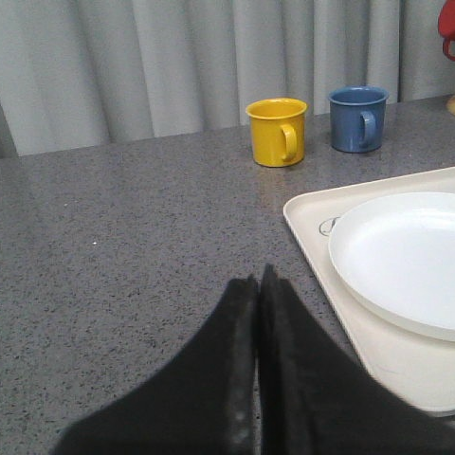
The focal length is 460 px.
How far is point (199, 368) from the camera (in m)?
0.08
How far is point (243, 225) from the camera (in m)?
0.48
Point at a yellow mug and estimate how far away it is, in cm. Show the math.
Location: (276, 118)
Edge pixels: (251, 132), (303, 132)
Size in pixels = 303 - 251 = 52 px
Actual size ≈ 6.6 cm
Distance = focal length * actual size / size in pixels = 460 * 6.6 / 52 = 58.4 cm
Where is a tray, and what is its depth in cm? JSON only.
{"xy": [446, 378], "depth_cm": 29.4}
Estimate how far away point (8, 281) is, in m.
0.42
